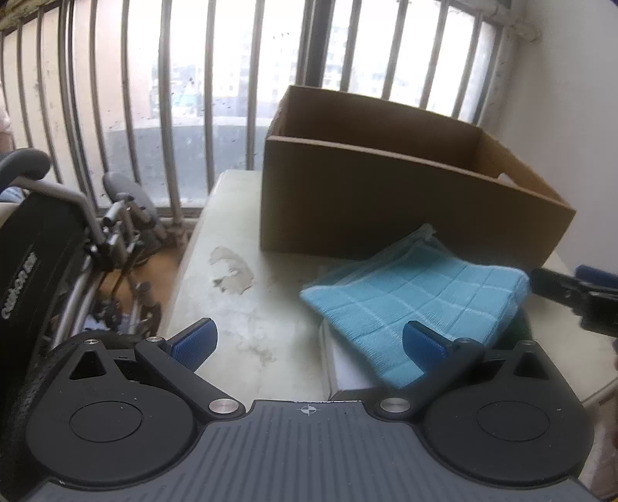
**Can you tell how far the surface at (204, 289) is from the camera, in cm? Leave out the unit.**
25.2

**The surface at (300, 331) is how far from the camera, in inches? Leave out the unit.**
9.3

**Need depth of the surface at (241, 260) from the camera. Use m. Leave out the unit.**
0.288

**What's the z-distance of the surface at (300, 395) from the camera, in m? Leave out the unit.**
0.190

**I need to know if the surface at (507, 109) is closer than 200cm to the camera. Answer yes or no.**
yes

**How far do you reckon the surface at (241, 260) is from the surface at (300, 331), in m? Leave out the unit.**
0.100

